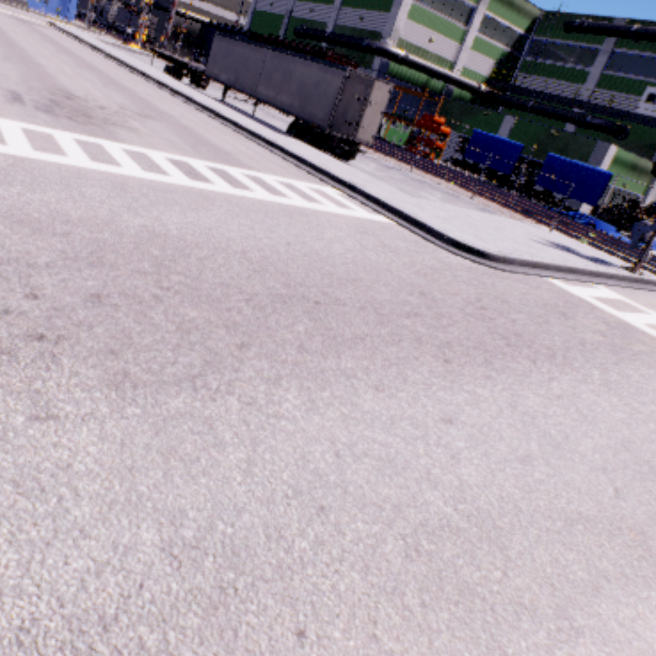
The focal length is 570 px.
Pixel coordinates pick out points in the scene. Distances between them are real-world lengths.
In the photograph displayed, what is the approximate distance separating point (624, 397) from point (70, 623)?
7955mm

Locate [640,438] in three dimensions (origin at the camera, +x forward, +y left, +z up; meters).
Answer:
(7.41, -3.78, -1.28)

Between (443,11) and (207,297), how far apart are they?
155 ft

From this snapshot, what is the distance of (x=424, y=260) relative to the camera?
12.2m

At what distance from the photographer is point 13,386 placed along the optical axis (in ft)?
13.4

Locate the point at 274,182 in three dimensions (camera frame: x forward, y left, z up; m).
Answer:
(14.74, 1.45, 3.93)

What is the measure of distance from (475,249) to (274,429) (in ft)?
34.4

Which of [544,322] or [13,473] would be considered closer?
[13,473]

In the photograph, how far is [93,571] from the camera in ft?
10.1

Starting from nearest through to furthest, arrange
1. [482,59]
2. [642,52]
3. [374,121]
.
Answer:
[374,121] < [642,52] < [482,59]

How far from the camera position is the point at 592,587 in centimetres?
450

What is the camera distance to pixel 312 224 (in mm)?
11757

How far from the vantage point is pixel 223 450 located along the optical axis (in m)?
4.32

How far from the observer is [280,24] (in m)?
55.1

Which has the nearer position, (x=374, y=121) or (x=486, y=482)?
(x=486, y=482)

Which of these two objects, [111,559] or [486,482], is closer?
[111,559]

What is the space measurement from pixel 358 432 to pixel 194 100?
24.6 meters

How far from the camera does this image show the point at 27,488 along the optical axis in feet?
11.0

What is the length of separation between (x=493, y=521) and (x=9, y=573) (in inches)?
135

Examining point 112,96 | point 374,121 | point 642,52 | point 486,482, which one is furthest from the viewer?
point 642,52

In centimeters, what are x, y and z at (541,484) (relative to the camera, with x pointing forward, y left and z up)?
(555, -193, -139)

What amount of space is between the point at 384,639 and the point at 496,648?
73cm

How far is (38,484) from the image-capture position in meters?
3.42
